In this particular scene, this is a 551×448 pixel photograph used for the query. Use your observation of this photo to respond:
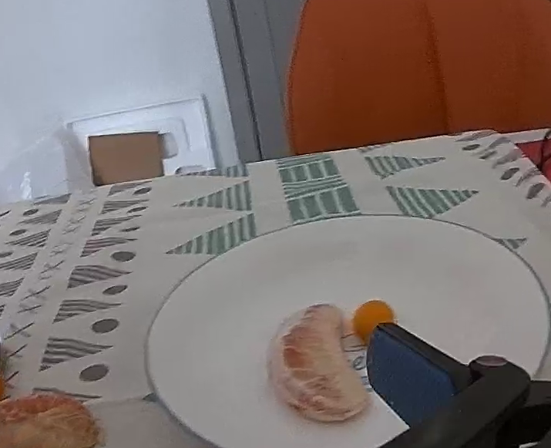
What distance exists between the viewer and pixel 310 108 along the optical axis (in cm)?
75.7

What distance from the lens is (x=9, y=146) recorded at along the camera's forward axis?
1818mm

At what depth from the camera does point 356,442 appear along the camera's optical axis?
0.25 metres

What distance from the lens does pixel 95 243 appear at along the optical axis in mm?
479

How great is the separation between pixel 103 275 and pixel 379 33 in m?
0.56

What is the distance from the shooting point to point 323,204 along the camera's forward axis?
0.48 meters

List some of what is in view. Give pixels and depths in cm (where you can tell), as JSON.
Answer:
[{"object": "small orange fruit", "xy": [370, 314]}, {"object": "white plate", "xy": [473, 272], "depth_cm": 31.6}, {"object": "peeled citrus segment", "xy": [315, 364], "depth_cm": 27.9}]

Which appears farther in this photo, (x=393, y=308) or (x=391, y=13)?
(x=391, y=13)

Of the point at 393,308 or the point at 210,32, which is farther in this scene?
the point at 210,32

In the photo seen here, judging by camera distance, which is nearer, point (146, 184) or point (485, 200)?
point (485, 200)

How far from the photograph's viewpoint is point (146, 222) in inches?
19.89

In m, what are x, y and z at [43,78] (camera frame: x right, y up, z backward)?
(-0.747, 0.475, -1.724)

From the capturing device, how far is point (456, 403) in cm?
8.1

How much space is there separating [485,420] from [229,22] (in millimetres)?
1720

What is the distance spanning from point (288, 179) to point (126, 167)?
4.417 feet

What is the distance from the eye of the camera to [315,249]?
1.210 feet

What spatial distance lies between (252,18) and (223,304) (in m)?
1.49

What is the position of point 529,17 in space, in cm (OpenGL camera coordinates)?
(38.7, 29.4, -75.8)
